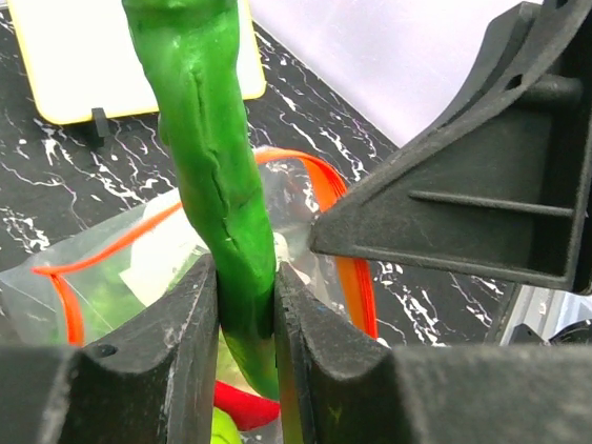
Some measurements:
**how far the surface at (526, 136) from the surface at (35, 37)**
roughly 446 millimeters

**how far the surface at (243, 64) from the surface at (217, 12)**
roughly 537 millimeters

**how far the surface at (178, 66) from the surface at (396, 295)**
roughly 504 millimeters

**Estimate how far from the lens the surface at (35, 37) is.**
roughly 415 millimeters

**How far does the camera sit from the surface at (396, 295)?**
roughly 552 millimeters

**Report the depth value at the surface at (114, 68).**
roughly 468 millimeters

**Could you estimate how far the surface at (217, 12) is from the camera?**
roughly 81 millimeters

